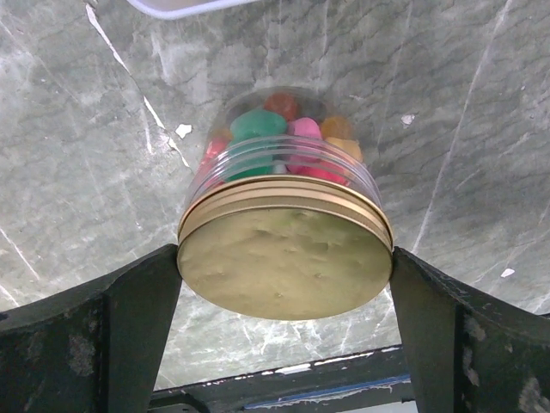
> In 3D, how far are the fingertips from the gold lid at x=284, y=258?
I'd put it at 1.4 cm.
